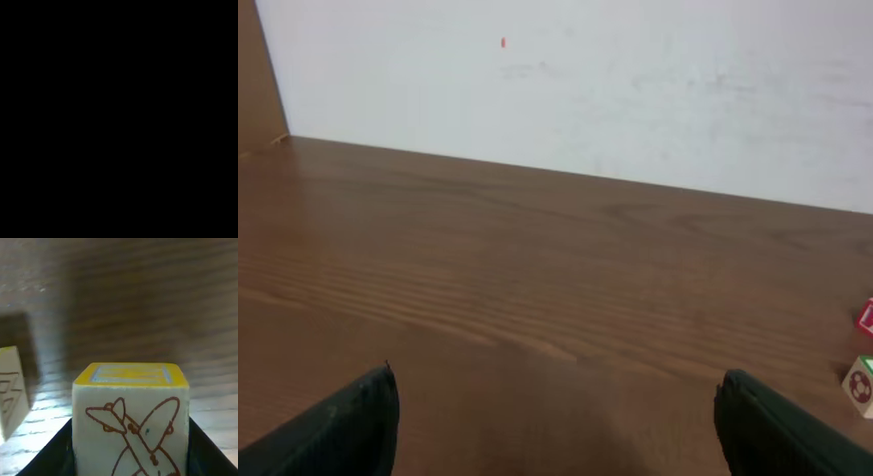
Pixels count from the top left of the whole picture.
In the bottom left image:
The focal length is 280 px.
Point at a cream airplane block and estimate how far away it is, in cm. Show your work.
Position in the image: (130, 416)
Edges: (72, 428), (188, 428)
Size in the image = 188 - 72 = 116 px
True size ~ 2.9 cm
Depth = focal length * true size / size in the image = 280 * 2.9 / 116 = 7.0 cm
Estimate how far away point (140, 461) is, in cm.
6.9
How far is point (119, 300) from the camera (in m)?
0.12
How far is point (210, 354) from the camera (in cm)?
12.2
